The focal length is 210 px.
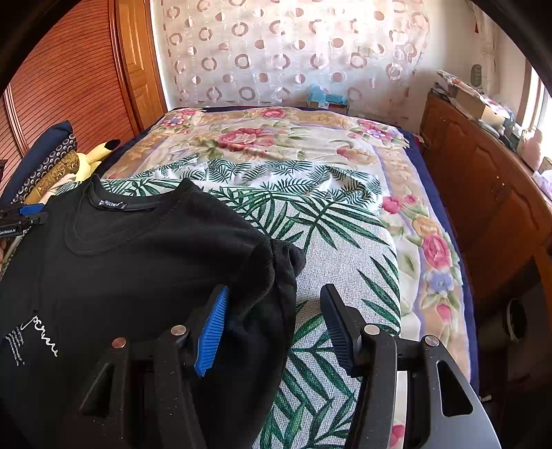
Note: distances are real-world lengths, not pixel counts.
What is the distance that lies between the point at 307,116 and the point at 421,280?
942 millimetres

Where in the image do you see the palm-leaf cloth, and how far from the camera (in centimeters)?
(345, 242), 14.2 centimeters

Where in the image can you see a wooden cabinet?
[483,193]

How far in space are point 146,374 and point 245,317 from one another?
57mm

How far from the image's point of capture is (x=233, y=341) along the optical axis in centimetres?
9.5

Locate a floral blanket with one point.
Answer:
(276, 138)

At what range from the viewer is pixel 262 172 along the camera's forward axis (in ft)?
2.065

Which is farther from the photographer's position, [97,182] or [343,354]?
[97,182]

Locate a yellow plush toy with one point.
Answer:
(93,159)

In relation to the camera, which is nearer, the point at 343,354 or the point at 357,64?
the point at 343,354

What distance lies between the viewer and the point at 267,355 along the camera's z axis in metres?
0.095

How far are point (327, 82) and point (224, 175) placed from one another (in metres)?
1.376

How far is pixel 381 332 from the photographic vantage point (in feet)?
0.225

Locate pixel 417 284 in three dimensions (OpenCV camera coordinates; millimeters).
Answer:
(285, 97, 350)

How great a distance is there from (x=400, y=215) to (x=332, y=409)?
0.545 m

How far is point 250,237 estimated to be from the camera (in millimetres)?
132

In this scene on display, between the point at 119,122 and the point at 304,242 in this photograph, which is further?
the point at 119,122

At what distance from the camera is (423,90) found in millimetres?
1099

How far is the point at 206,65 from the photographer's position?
4.449 ft

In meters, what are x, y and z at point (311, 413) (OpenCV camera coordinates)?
(0.018, 0.086, 0.076)

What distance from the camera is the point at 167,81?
4.849 feet
